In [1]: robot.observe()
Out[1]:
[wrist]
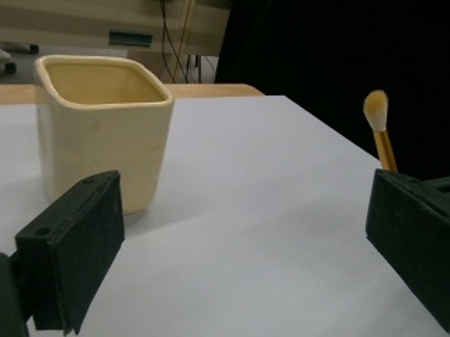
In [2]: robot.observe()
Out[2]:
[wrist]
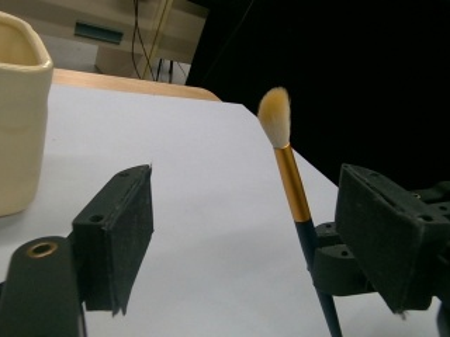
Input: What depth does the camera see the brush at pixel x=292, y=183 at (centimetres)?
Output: Approximately 12 centimetres
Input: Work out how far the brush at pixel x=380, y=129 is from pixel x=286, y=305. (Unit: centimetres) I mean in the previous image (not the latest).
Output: Approximately 15 centimetres
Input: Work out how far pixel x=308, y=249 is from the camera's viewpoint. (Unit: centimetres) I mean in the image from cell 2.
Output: Approximately 14 centimetres
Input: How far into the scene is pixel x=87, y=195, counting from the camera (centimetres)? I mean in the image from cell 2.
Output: Approximately 24 centimetres
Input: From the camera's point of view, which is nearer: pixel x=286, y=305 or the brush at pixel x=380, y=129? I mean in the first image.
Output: The brush at pixel x=380, y=129
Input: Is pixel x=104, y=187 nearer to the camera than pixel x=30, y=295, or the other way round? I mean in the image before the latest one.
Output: Pixel x=30, y=295
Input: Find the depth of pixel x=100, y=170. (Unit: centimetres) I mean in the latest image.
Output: Approximately 27 centimetres
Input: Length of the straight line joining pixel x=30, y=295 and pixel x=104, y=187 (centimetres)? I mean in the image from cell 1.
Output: Approximately 3 centimetres
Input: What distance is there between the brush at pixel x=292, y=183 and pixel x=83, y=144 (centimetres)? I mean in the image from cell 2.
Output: Approximately 24 centimetres
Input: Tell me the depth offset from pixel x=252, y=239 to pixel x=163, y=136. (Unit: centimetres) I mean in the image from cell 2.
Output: Approximately 8 centimetres
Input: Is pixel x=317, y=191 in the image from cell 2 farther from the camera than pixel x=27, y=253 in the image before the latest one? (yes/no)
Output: Yes
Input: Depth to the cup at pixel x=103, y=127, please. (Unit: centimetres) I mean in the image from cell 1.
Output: Approximately 19 centimetres
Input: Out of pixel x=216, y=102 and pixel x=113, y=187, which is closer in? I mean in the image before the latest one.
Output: Pixel x=113, y=187
